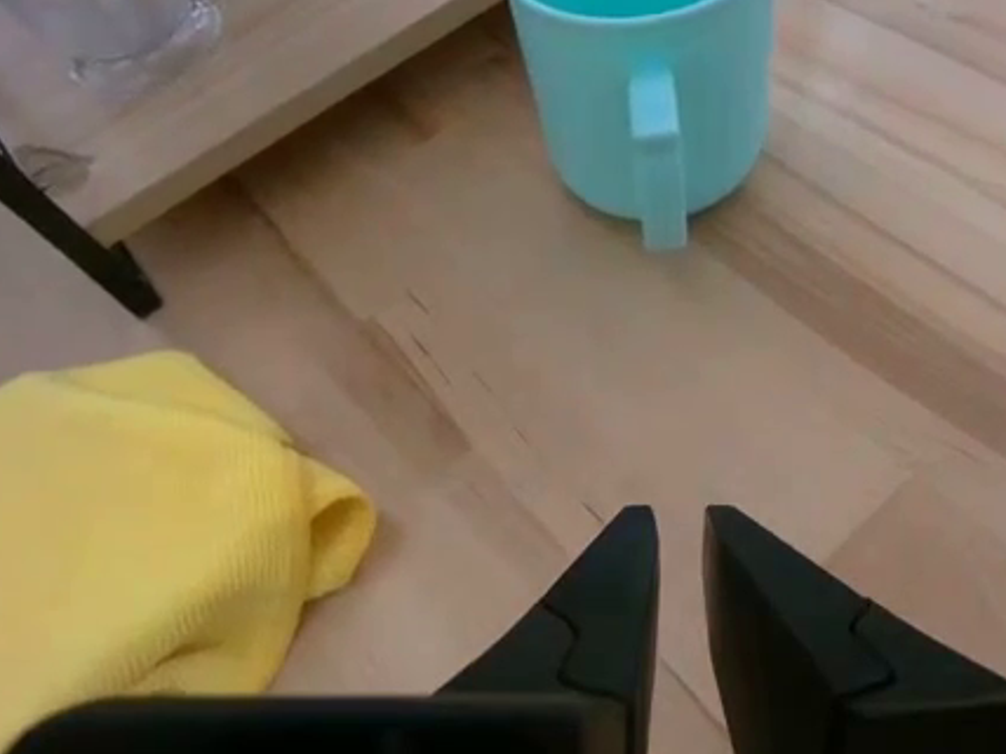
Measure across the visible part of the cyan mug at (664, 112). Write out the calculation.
Actual span: about 8.0 cm
Endpoints: (539, 112), (767, 112)
Apparent span = 767 - 539 = 228 px
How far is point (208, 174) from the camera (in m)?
0.28
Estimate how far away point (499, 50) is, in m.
0.36
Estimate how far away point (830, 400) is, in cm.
24.7
